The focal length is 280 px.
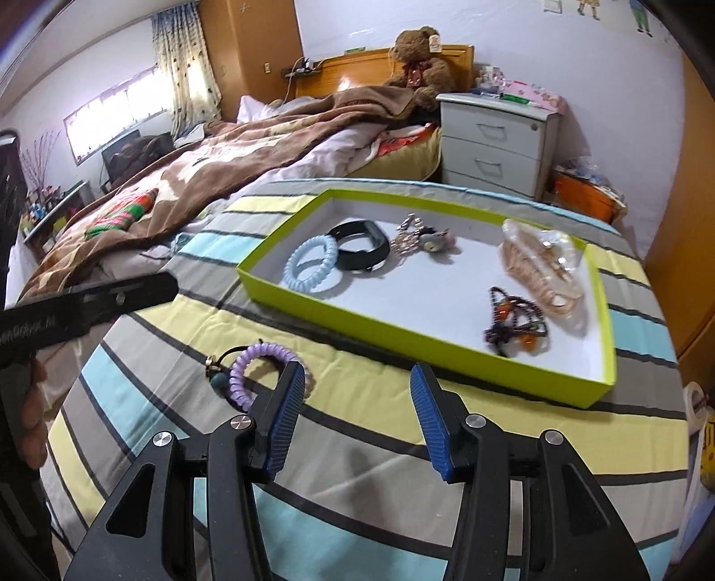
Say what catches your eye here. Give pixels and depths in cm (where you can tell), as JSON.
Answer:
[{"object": "small charm elastic", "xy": [217, 369], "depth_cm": 17.3}, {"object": "striped cloth", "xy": [376, 402], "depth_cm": 15.5}, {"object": "black wristband", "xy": [358, 244]}, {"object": "shallow green-walled tray", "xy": [416, 333], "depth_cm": 14.6}, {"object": "light blue spiral hair tie", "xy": [312, 264]}, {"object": "purple spiral hair tie", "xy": [257, 371]}]

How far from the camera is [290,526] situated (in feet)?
0.349

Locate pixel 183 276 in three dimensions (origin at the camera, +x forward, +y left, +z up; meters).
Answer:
(0.270, 0.196, 0.027)

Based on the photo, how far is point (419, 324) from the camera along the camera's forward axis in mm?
188

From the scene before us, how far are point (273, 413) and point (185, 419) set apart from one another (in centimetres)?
12.8

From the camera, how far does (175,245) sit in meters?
0.480

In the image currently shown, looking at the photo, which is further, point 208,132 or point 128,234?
point 208,132

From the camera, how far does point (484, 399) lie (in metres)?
0.145

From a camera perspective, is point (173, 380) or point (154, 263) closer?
point (173, 380)

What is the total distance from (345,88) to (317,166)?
53.74 inches

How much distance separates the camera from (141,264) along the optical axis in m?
0.437

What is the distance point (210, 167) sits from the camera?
68.7 cm

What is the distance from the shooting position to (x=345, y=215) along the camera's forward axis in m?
0.302

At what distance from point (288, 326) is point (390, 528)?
0.154 metres

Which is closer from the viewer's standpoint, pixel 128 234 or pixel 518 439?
pixel 518 439

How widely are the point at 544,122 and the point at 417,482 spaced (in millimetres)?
953

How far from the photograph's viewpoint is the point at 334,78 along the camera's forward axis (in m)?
1.443

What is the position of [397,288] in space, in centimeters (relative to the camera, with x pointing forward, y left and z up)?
(21.3, -3.2, 0.9)
